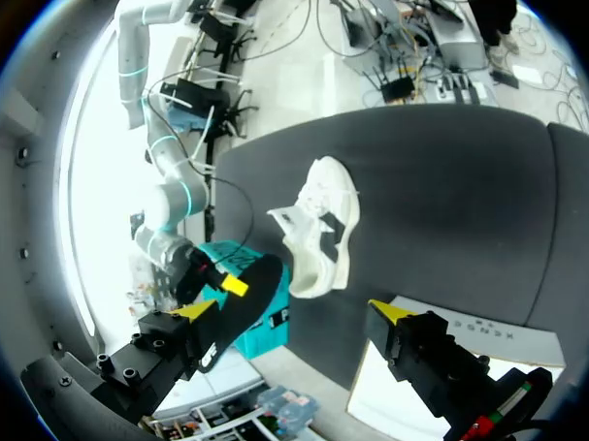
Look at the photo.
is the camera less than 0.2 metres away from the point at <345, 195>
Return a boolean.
False
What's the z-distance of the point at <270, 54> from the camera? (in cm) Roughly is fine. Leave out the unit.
184
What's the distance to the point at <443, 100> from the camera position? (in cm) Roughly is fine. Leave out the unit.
66
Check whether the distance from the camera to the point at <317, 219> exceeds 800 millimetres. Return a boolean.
False
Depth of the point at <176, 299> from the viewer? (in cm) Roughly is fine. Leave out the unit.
33
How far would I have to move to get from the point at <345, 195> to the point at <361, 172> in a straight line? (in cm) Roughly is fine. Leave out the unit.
6
